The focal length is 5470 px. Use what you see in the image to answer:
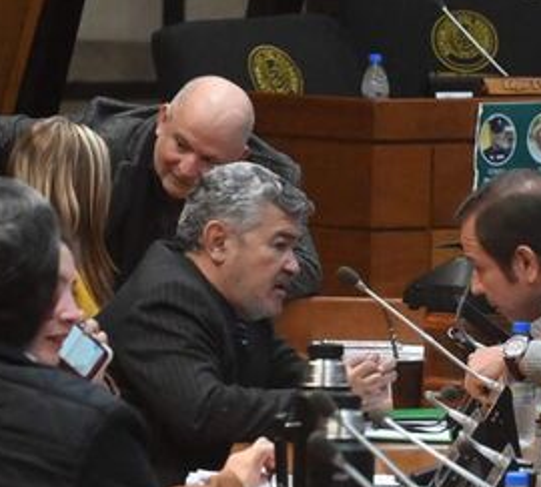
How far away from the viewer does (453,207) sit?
17.2 metres

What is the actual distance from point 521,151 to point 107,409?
10.6m

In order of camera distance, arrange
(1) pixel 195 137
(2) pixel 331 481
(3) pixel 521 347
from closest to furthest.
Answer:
(2) pixel 331 481 → (3) pixel 521 347 → (1) pixel 195 137

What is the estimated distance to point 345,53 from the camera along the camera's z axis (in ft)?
60.7

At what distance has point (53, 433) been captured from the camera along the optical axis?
6.50 meters

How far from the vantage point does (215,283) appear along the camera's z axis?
9.77 m

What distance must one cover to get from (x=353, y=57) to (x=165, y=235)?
6.77 metres

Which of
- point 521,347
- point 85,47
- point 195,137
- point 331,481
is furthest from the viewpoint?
point 85,47

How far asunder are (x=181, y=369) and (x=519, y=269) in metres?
0.62

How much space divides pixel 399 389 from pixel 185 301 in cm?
135

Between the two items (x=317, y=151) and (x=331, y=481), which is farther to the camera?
(x=317, y=151)

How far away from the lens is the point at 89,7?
21.9 metres

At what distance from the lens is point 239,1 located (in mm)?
22295

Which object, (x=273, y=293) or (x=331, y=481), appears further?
(x=273, y=293)

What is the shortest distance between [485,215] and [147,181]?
2787 mm

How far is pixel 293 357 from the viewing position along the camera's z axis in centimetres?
1044

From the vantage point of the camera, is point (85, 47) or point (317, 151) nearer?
point (317, 151)

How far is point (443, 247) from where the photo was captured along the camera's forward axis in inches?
671

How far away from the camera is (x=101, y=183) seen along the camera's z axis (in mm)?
10202

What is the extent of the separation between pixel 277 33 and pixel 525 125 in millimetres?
1400

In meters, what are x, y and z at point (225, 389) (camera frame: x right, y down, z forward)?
(-0.08, 0.25, 9.47)

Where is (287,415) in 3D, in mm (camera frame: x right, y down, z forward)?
(26, 265, 8412)

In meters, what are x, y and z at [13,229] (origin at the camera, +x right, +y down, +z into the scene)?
(-0.32, -0.02, 6.69)
